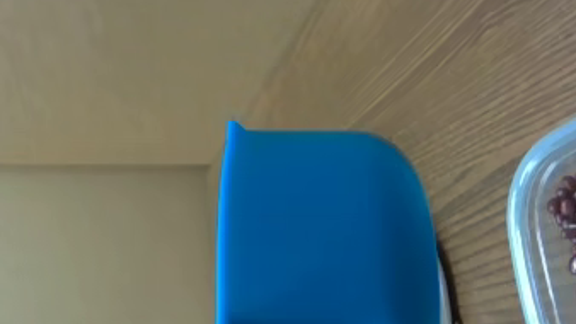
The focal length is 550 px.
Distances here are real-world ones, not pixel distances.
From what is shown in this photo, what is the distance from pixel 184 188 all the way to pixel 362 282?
1134mm

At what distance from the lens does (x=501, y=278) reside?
14.67 inches

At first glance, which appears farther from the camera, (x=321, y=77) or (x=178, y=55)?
(x=178, y=55)

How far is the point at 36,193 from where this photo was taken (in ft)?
3.521

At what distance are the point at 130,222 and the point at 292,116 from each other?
564 millimetres

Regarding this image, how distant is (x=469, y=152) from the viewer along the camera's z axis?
15.93 inches

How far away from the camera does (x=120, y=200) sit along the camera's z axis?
114.6 cm

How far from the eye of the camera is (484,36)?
39.1cm

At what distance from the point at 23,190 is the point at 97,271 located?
225 mm

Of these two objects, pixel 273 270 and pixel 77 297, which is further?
pixel 77 297

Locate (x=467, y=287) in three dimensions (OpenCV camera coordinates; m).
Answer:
(0.128, 0.090, 0.406)

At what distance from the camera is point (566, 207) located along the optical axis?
25.2cm

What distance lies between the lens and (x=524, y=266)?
25.5 cm

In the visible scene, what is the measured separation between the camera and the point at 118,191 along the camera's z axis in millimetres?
1146

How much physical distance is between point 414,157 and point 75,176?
840mm

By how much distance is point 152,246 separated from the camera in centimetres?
116.5

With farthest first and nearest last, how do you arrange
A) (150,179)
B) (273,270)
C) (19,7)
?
(150,179), (19,7), (273,270)

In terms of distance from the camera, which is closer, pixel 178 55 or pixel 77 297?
pixel 178 55

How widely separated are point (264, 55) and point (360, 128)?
24.9cm

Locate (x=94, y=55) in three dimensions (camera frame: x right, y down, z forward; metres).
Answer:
(-0.246, -0.136, 0.694)

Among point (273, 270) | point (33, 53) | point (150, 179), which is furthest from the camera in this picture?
point (150, 179)

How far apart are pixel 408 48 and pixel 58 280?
883mm

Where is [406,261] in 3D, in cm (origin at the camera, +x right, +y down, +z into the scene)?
(2.3, 1.9, 10.9)
